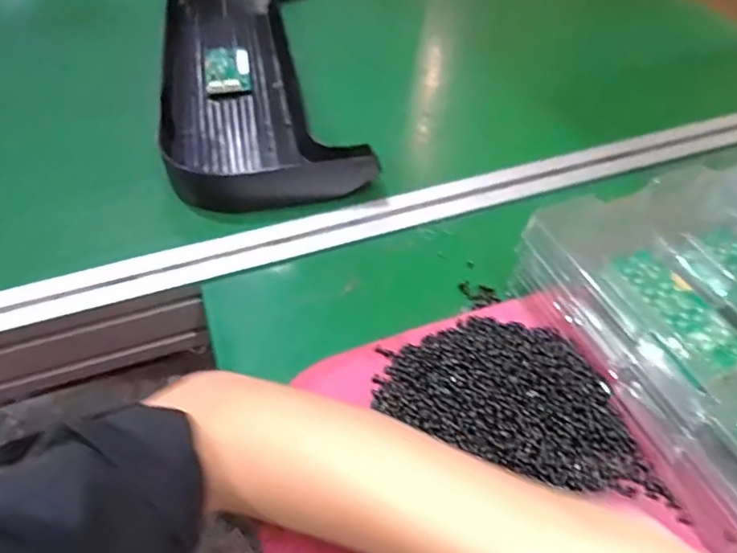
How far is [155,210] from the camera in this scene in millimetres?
1441

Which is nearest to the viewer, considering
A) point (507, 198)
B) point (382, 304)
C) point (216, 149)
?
point (382, 304)

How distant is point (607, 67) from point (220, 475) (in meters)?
0.740

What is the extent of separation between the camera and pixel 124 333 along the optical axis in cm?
44.2

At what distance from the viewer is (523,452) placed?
0.324 m

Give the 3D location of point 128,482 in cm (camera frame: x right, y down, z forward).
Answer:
(-9.5, 8.1, 21.4)

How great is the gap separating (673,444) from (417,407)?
0.145m

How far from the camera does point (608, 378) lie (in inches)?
13.87

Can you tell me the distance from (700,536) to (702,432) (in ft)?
0.178

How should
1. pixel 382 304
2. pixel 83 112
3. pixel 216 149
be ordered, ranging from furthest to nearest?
pixel 83 112
pixel 216 149
pixel 382 304

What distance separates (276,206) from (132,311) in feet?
0.482

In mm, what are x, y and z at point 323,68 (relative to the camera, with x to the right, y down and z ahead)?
(-57, -261, 693)

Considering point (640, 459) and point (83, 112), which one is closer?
point (640, 459)

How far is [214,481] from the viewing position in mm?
245

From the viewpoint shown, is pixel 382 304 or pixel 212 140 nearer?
pixel 382 304

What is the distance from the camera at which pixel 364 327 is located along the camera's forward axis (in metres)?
0.411

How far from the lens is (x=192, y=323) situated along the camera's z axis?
46.5 cm

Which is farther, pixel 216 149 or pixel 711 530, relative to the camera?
pixel 216 149

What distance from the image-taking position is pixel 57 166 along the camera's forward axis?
1228 millimetres

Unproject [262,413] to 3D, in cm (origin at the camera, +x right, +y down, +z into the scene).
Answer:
(-4.9, 6.3, 25.4)

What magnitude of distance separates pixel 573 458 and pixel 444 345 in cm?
10.0

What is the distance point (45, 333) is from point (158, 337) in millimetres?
85

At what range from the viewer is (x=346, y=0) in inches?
31.68
